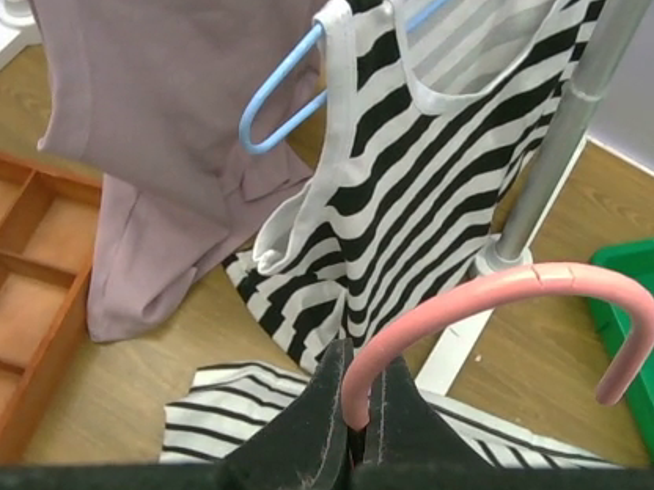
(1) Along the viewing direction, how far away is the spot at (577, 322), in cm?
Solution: I'd estimate 57 centimetres.
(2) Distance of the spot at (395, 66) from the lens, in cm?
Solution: Looks like 27 centimetres.
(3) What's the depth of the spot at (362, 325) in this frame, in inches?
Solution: Roughly 16 inches from the viewpoint.
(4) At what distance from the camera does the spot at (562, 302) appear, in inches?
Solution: Roughly 23 inches from the viewpoint.
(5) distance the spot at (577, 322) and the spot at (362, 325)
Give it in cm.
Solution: I get 27 centimetres.
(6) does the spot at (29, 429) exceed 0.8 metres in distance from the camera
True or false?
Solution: False.
